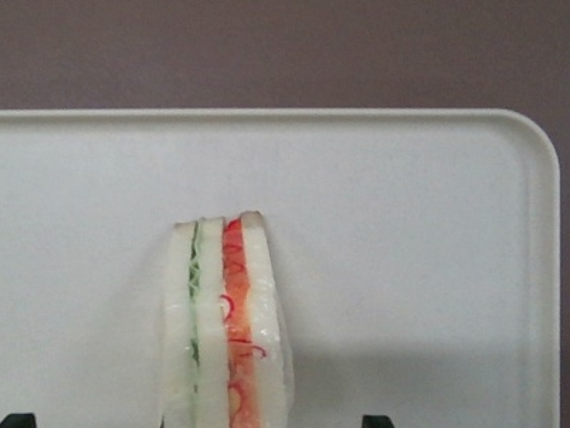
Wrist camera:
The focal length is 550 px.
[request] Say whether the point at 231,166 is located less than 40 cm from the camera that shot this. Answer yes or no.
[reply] yes
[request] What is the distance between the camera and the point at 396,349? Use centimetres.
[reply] 29.3 cm
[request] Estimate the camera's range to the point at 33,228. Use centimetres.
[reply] 27.9 cm
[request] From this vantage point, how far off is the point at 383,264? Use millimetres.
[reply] 295 mm
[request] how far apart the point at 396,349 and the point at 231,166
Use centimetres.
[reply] 13.0 cm
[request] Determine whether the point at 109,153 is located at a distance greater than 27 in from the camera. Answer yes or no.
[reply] no
